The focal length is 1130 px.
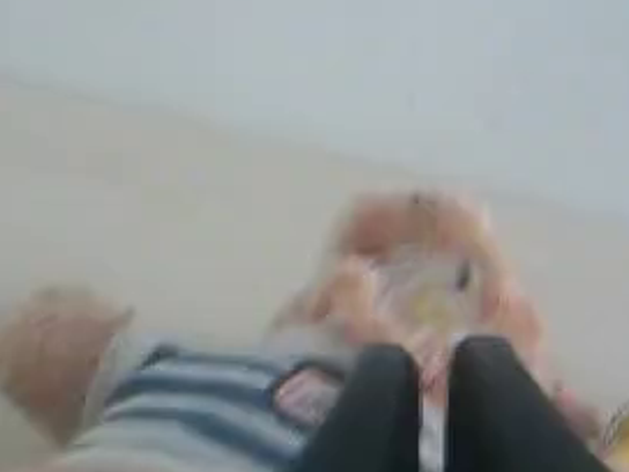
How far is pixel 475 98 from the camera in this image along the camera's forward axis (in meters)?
0.670

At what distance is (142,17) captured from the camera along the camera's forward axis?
0.651 metres

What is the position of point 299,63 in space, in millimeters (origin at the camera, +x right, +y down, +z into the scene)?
(-9, -101, 666)

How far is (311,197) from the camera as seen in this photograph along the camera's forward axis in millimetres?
669

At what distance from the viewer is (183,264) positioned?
0.573 metres

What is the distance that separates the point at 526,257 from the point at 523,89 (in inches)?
3.96

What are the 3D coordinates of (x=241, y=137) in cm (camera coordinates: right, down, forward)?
(-4.6, -6.2, 72.2)

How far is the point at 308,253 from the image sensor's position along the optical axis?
0.609 m

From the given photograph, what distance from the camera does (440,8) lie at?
63.7 centimetres

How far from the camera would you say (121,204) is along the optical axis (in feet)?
2.009

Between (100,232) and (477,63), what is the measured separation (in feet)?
0.773

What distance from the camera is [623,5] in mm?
631

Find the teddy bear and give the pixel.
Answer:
(241, 408)

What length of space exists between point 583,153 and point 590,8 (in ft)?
0.317
